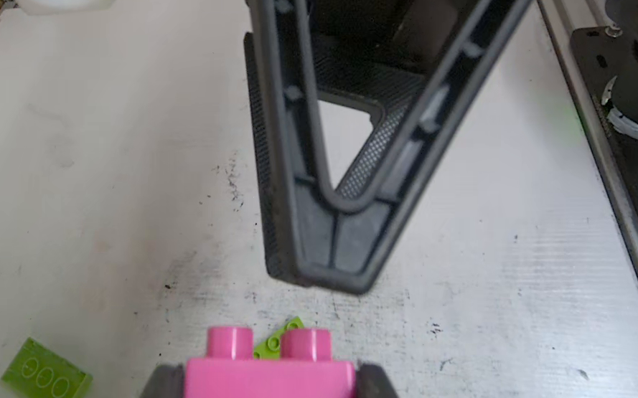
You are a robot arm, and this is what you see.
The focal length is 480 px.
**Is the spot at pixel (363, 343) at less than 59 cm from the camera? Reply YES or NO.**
YES

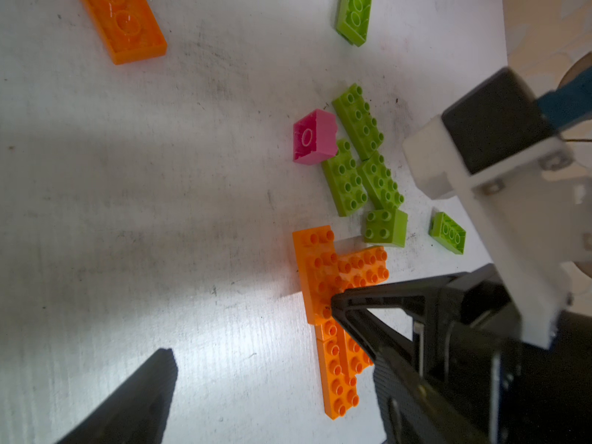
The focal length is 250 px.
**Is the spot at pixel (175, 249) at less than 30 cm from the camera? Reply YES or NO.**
YES

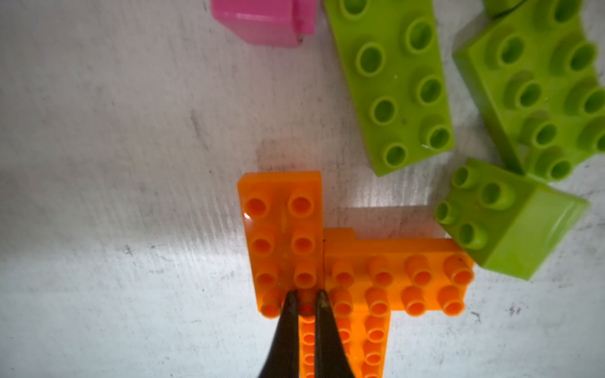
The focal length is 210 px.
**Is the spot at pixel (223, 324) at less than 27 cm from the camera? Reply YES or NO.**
YES

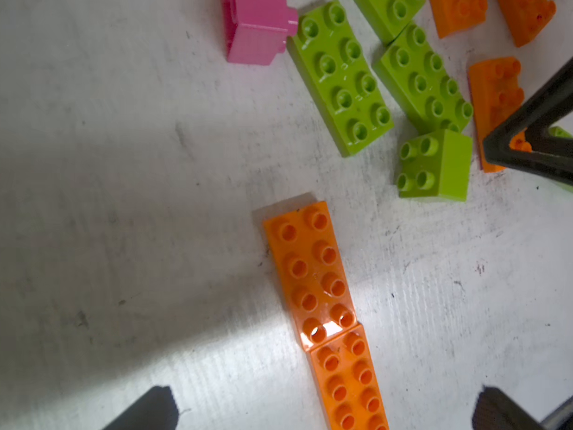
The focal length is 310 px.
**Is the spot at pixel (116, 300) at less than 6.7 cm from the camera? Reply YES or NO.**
NO

